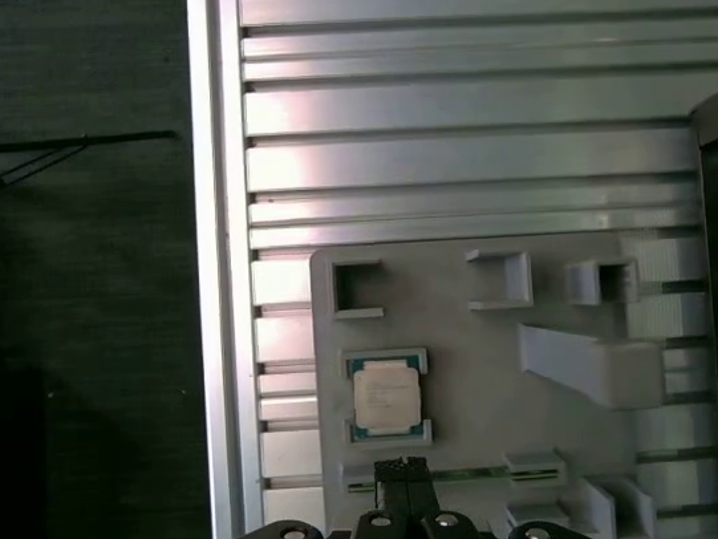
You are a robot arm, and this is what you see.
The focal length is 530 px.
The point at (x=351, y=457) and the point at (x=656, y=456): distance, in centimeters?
21.6cm
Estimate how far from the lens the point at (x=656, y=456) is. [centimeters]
36.4cm
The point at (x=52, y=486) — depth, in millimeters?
1189mm
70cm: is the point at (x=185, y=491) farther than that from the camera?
Yes
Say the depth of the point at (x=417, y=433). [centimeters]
34.8cm
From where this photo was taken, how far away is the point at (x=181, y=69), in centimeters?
125.0cm
